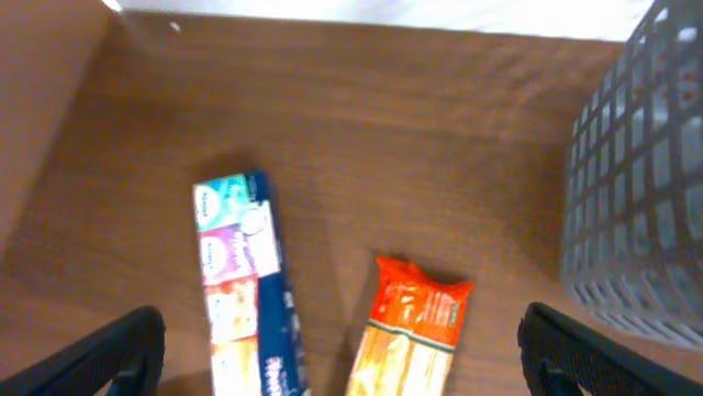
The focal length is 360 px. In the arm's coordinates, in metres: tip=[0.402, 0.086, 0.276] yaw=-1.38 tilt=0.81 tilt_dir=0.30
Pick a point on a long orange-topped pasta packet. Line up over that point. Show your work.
Long orange-topped pasta packet: pixel (413, 329)
Going straight down, the gripper lands at: (382, 327)
Error right in the picture: about 0.028 m
Error up in the picture: about -0.001 m
Picture right, in the arm's axes = (cos(yaw), sin(yaw)) = (cos(-1.38), sin(-1.38)) = (0.190, -0.982)
Picture up, in the arm's axes = (-sin(yaw), cos(yaw)) = (0.982, 0.190)
Move = error right * picture right + error up * picture up = 0.028 * (0.190, -0.982) + (-0.001) * (0.982, 0.190) = (0.004, -0.028) m
Goal = tip + move = (0.402, 0.086) + (0.004, -0.028) = (0.406, 0.058) m
Length of the move = sqrt(0.004^2 + (-0.028)^2) = 0.028 m
Already lined up (within 0.02 m)? 0.028 >= 0.02, so no
